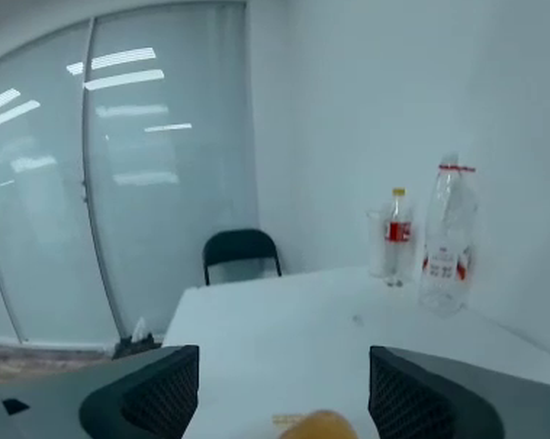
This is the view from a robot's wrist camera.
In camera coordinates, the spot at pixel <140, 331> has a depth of 1.39 m.
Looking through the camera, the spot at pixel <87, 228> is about 1.27 m away.
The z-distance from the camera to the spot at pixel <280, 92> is 1.42 m.
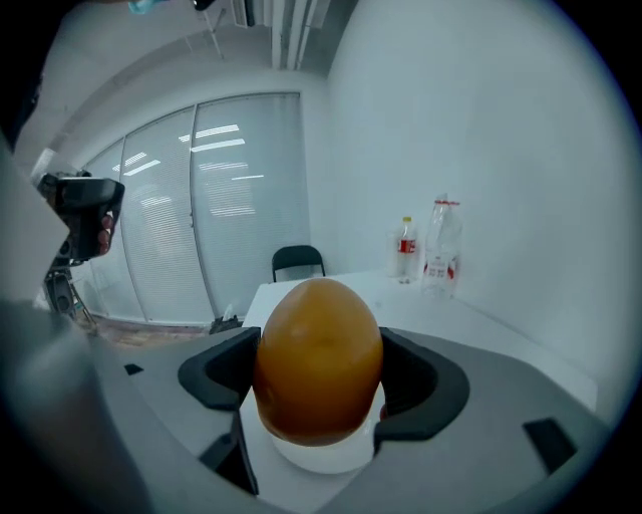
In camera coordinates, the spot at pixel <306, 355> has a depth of 0.06 m.
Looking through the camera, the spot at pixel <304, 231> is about 1.49 m away.
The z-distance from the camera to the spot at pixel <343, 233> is 1.27 m.
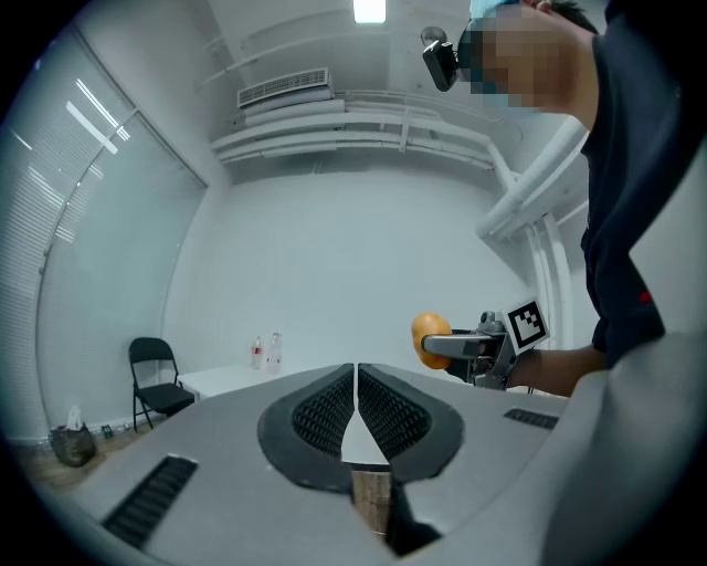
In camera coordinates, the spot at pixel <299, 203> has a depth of 1.56 m.
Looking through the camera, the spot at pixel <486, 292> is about 1.20 m away.
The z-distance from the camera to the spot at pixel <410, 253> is 1.33 m.
